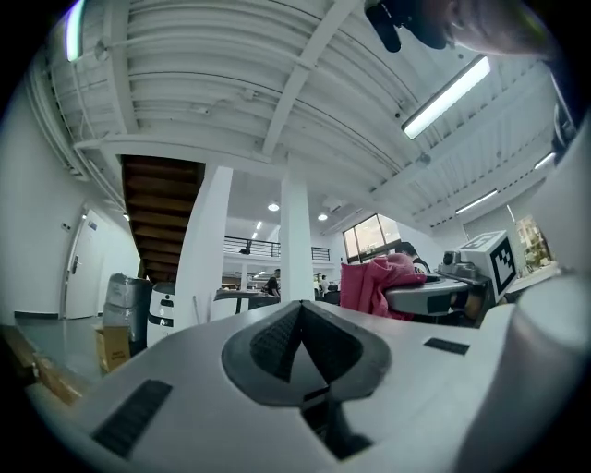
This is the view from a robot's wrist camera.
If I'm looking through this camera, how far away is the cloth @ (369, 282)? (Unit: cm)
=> 14.0 cm.
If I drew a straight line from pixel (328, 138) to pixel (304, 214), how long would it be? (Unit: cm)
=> 95.0 cm.
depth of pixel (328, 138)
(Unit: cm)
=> 139.8 cm.
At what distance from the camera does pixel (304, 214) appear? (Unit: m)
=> 1.332 m.
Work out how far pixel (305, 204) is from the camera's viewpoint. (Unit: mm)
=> 1388 mm.
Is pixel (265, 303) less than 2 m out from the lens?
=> Yep.
